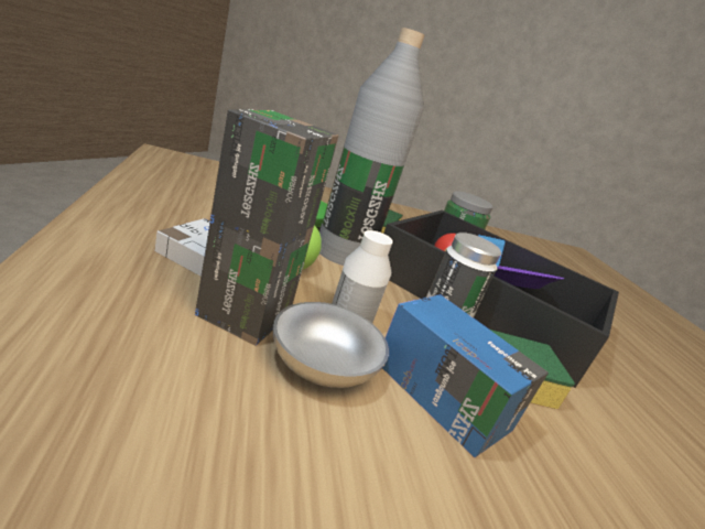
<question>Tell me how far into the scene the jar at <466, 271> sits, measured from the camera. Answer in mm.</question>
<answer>483 millimeters.</answer>
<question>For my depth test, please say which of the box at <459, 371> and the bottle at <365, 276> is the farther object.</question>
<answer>The bottle sits farther back.</answer>
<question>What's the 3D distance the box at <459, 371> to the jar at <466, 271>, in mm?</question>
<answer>152 millimeters</answer>
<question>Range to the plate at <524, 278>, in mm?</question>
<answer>I'd estimate 563 millimeters.</answer>
